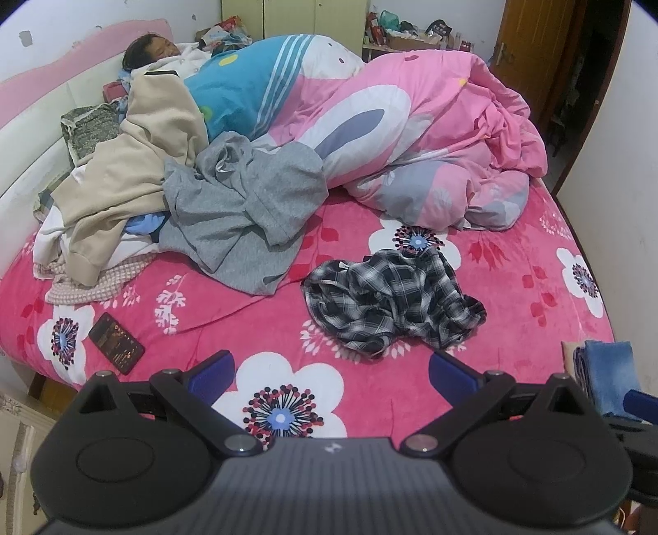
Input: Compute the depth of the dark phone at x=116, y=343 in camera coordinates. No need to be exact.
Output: 54 cm
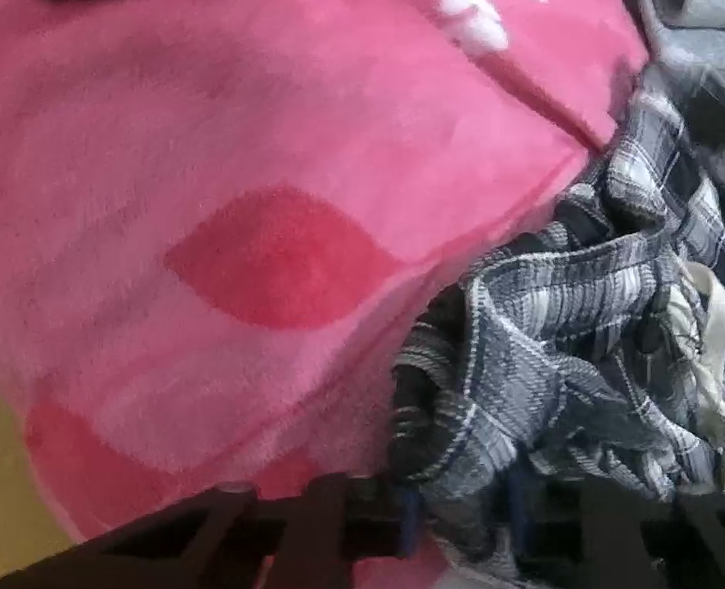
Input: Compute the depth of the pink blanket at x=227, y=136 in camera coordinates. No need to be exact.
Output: 15 cm
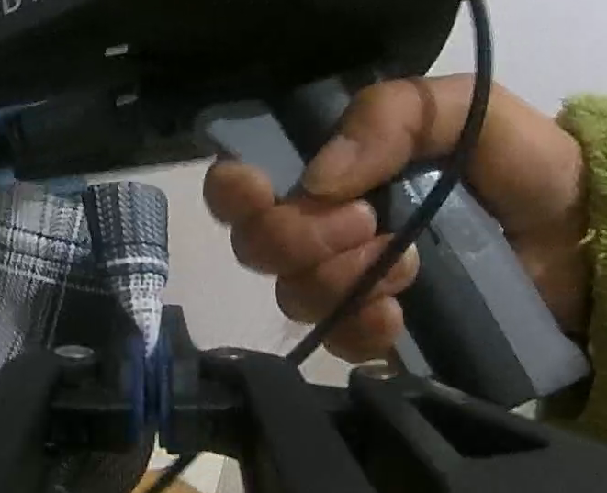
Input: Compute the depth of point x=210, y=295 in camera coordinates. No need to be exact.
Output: 123 cm
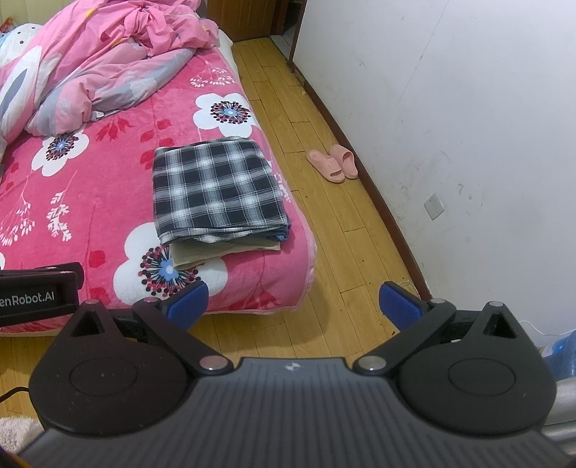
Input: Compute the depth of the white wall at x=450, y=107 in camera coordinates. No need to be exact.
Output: 79 cm
